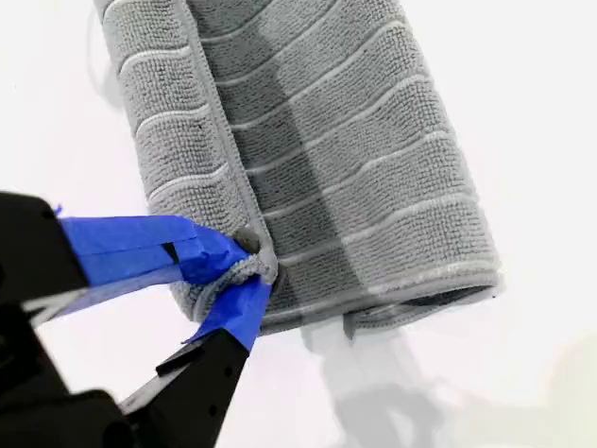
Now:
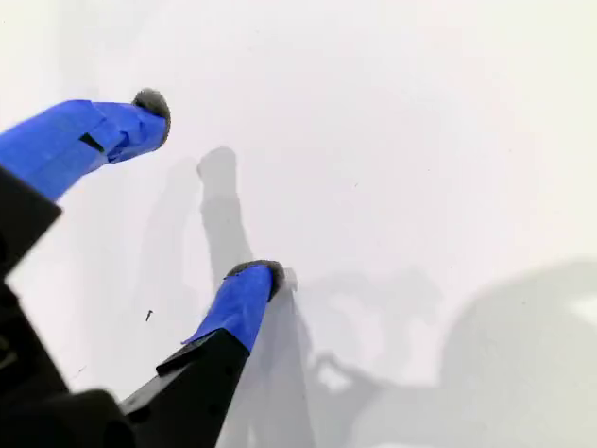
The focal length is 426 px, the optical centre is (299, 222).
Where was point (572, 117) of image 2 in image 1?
out of view
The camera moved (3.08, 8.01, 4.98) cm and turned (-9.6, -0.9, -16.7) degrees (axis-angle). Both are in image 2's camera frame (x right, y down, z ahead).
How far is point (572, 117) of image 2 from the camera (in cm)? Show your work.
Same point in image 1: out of view, so can't triangulate
Estimated depth ~ 11.7 cm
